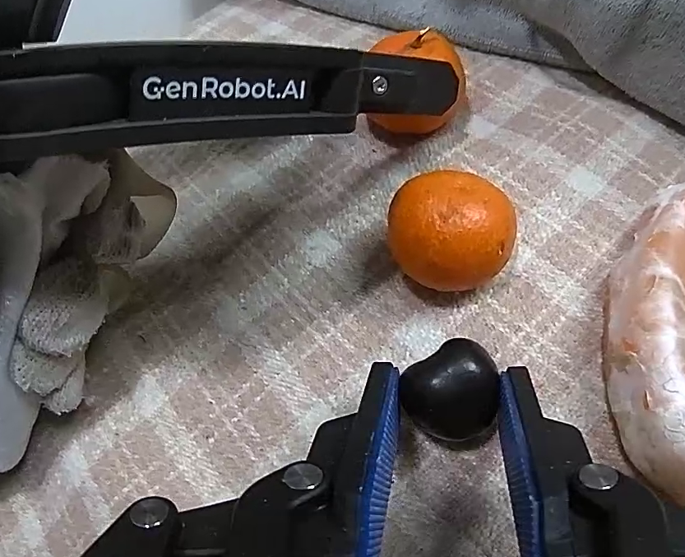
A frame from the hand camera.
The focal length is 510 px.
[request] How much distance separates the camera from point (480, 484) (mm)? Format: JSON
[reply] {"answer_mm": 120}
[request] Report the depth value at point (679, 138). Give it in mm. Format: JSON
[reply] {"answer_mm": 152}
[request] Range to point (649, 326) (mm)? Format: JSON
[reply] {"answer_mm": 102}
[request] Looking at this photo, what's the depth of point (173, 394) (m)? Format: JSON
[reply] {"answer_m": 0.157}
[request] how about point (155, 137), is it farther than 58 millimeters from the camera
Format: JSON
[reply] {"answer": true}
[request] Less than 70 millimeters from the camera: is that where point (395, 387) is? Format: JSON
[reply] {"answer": false}
